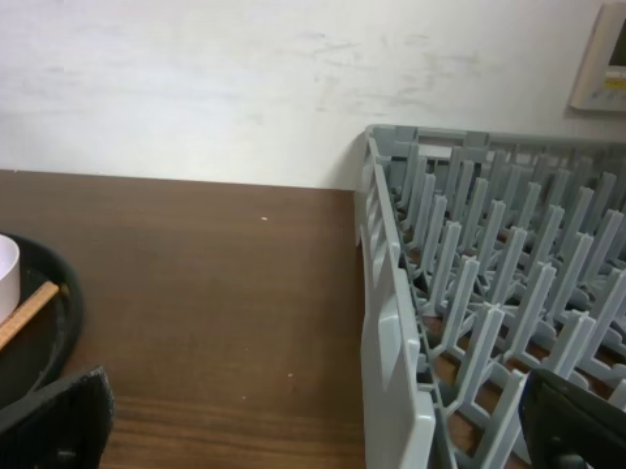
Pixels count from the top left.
(1) Relative to my fingertips, how far to the side is the shallow black tray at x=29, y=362? (Unit: inches) Use signs: + is right.
Solution: -8.2
(2) How far ahead of the fingertips is the shallow black tray, measured along the gripper's pointing direction? (Unit: inches)
Solution: 6.6
